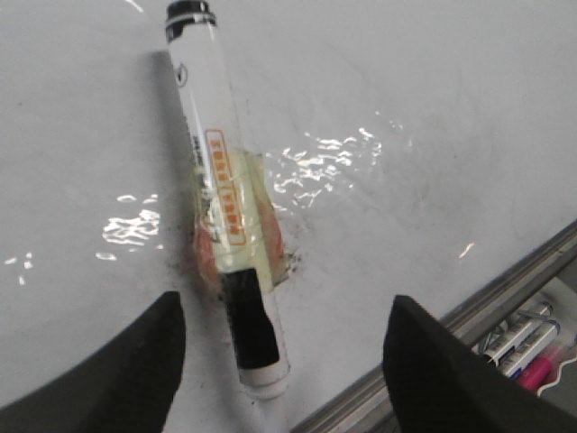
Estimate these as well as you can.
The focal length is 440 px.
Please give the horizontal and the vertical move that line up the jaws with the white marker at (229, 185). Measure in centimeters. left 1.6 cm / up 3.2 cm
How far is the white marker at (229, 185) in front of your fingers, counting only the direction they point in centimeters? 2.0 cm
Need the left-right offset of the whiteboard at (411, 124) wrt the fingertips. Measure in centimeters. right 6.0 cm
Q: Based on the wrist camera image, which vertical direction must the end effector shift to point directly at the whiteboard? up
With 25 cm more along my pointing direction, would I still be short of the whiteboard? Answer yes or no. no
